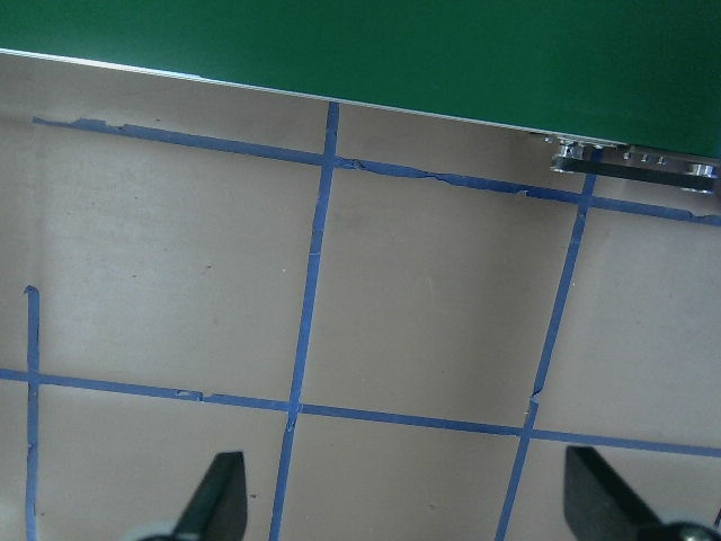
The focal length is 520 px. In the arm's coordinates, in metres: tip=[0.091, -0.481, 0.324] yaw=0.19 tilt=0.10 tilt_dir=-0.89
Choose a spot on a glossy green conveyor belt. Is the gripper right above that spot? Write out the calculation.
Glossy green conveyor belt: pixel (626, 72)
Where the gripper would land: (360, 271)
Error right in the image ≈ 0.197 m
Error up in the image ≈ 0.159 m
Image right, in the arm's axes = (cos(yaw), sin(yaw)) = (cos(0.19), sin(0.19)) = (0.982, 0.189)
Image up, in the arm's axes = (-sin(yaw), cos(yaw)) = (-0.189, 0.982)
Move = error right × image right + error up × image up = 0.197 × (0.982, 0.189) + 0.159 × (-0.189, 0.982) = (0.163, 0.193) m
Target = tip + move = (0.091, -0.481) + (0.163, 0.193) = (0.254, -0.288) m
Length of the move = √(0.163² + 0.193²) = 0.253 m
Lined up (within 0.02 m)? 0.253 ≥ 0.02, so no
